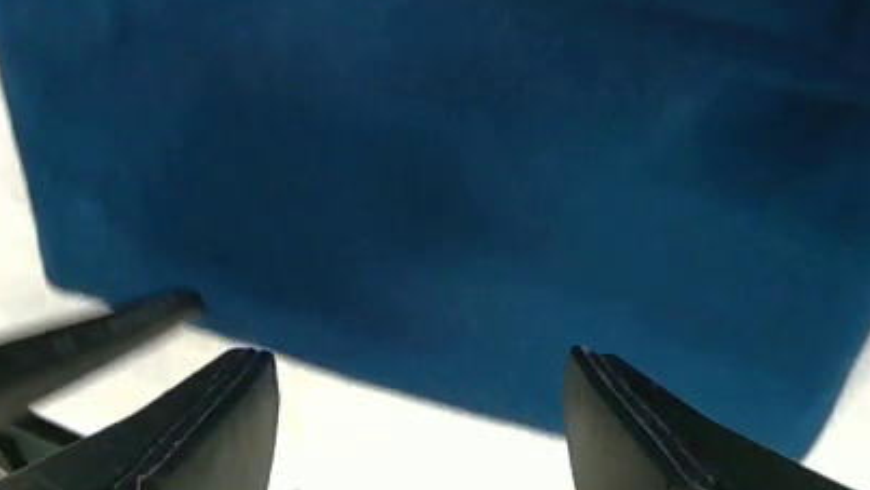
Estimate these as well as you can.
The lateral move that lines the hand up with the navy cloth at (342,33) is 13 mm left.
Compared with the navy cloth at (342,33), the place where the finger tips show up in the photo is lower.
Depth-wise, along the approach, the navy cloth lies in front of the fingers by 66 mm.
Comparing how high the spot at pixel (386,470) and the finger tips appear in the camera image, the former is lower.
